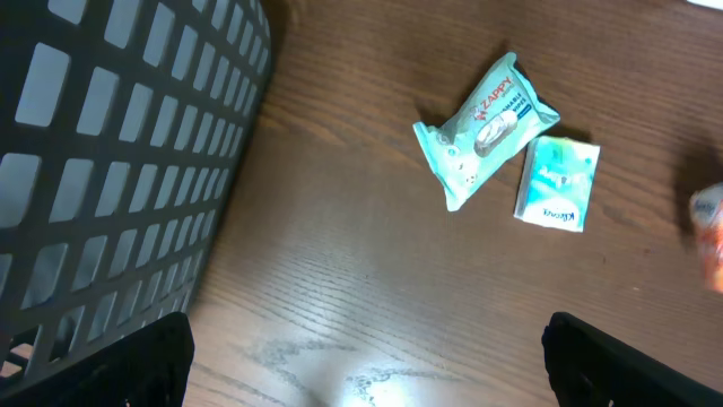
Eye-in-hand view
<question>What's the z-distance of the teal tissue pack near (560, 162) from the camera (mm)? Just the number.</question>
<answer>303</answer>
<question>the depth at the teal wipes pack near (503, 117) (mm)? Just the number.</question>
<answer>296</answer>
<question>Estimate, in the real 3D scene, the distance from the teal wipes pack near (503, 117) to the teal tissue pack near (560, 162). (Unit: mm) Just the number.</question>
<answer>62</answer>
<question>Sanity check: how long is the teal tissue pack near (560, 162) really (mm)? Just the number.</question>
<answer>75</answer>
